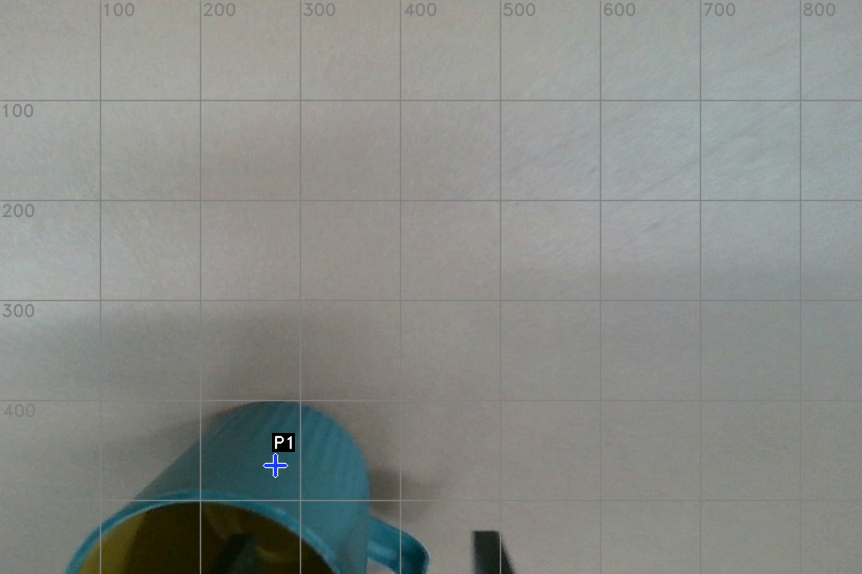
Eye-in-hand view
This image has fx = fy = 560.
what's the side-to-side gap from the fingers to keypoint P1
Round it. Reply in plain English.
Laterally, keypoint P1 lies away from the gripper tips by 3 cm left.
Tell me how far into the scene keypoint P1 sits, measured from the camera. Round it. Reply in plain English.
In camera coordinates, keypoint P1 has a depth of 18 cm.
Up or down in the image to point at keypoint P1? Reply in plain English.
Going by the hand-eye camera, the hand must shift toward keypoint P1 up.
